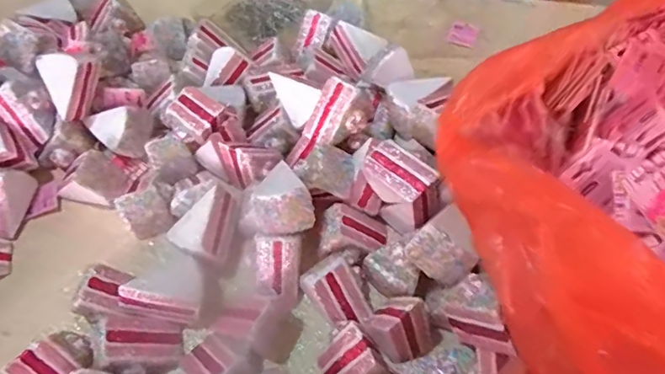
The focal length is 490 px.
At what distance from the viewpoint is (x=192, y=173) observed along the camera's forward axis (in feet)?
2.308

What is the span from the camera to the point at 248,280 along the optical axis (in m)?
0.628

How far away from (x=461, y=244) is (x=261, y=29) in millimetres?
543

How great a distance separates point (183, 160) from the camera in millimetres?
687

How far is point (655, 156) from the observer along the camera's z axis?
1.362 feet

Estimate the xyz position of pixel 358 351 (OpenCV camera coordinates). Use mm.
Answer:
(26, 167, 500)

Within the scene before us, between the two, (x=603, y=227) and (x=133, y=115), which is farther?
(x=133, y=115)

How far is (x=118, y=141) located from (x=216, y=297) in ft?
0.873

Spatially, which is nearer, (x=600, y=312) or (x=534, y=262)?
(x=600, y=312)

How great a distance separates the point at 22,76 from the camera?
72.5 centimetres

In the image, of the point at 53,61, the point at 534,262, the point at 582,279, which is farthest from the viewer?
the point at 53,61

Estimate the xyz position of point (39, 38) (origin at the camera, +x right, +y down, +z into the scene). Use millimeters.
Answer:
(-430, -218, 723)

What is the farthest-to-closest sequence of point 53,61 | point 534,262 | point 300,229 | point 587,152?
1. point 53,61
2. point 300,229
3. point 587,152
4. point 534,262

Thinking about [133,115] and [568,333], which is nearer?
[568,333]

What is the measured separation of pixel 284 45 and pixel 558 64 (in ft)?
1.639

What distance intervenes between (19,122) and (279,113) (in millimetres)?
367

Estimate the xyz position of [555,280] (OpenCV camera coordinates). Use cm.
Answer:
(16.0, 6.8, 35.6)

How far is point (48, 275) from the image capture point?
661mm

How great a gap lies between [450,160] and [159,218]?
411 millimetres

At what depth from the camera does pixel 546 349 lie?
1.266 feet

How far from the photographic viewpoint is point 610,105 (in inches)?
18.39

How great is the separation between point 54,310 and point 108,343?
14.7 centimetres

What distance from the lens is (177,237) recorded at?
612mm
